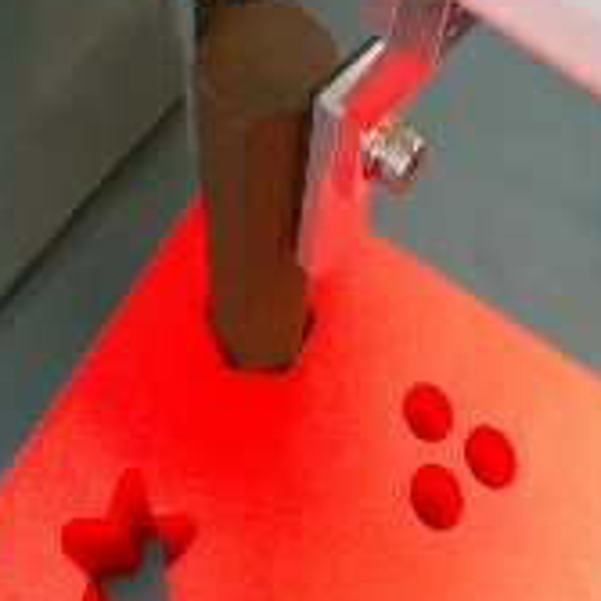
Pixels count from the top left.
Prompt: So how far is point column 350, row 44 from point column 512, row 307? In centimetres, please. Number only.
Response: 14.4

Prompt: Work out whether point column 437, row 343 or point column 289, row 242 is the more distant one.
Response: point column 437, row 343

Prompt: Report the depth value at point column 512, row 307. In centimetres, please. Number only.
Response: 26.1

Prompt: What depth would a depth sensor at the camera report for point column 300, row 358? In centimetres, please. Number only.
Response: 18.4

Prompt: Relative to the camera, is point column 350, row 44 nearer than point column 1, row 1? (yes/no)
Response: no

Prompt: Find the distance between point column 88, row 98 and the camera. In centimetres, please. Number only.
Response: 25.4

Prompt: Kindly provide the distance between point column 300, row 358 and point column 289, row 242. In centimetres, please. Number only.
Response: 4.7

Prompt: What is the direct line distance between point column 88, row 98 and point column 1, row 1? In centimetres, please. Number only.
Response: 4.7

